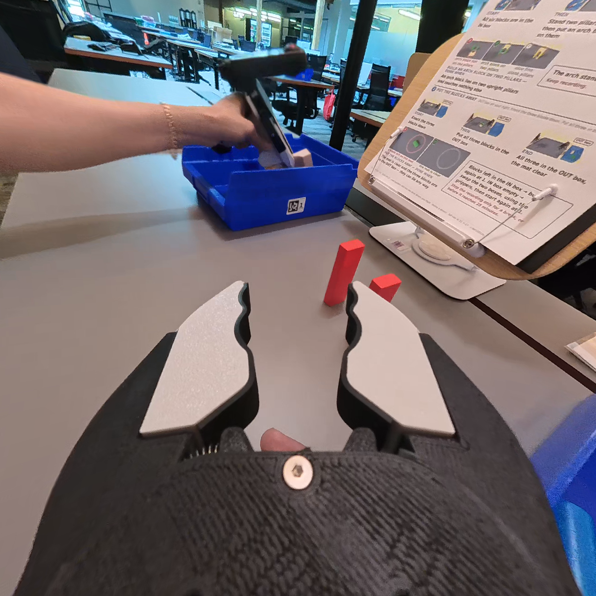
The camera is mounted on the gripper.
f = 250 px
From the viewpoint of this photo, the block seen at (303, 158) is 47 cm away.
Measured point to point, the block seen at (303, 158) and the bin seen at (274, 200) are 11 cm apart.
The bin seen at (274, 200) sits 43 cm from the camera.
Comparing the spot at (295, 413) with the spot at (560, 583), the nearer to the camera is the spot at (560, 583).
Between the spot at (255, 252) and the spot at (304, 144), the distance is 37 cm.
